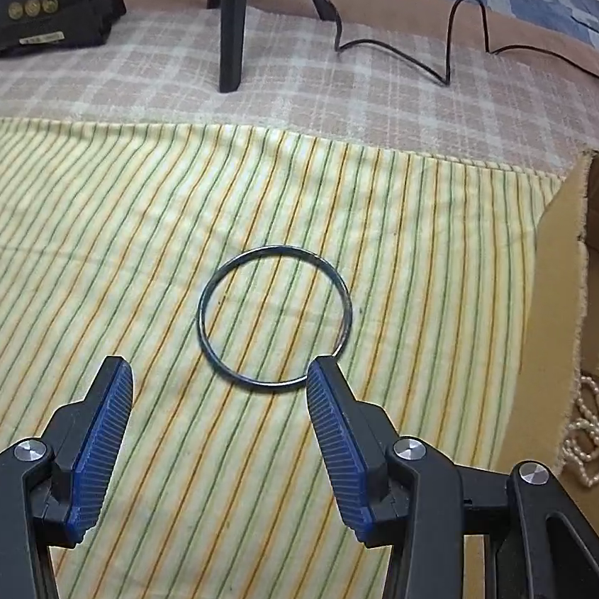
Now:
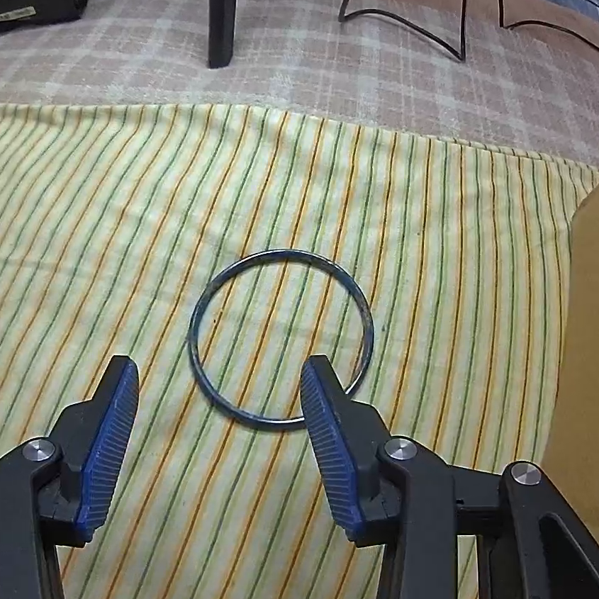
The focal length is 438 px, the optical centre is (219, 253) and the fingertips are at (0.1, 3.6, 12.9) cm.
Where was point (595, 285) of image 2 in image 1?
[552, 276]
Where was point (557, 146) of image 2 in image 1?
[531, 159]
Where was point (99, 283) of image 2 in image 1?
[123, 271]
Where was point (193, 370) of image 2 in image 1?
[200, 342]
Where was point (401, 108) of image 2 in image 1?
[386, 127]
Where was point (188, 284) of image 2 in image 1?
[198, 273]
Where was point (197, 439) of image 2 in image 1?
[202, 399]
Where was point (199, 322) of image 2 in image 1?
[206, 303]
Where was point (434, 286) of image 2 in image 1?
[406, 277]
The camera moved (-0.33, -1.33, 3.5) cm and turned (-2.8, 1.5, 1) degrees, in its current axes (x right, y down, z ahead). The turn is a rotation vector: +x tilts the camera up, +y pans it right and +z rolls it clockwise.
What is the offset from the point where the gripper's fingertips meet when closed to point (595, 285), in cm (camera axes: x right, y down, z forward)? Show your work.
In image 1: (552, 276)
Lens distortion: too large to triangulate
Depth by eye ≈ 12.4 cm
Right of the camera ≈ 14.8 cm
Down from the camera ≈ 1.2 cm
Offset = (right, down, depth) - fingertips = (14.8, 1.2, 12.4) - (0.1, 3.6, 12.9) = (14.7, -2.4, -0.5) cm
Is that point where the fingertips would close? no
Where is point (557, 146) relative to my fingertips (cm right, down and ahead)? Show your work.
In image 1: (531, 159)
Lens distortion: too large to triangulate
Depth by eye ≈ 19.8 cm
Right of the camera ≈ 20.2 cm
Down from the camera ≈ -6.4 cm
Offset = (right, down, depth) - fingertips = (20.2, -6.4, 19.8) - (0.1, 3.6, 12.9) = (20.1, -10.0, 6.9) cm
Is that point where the fingertips would close? no
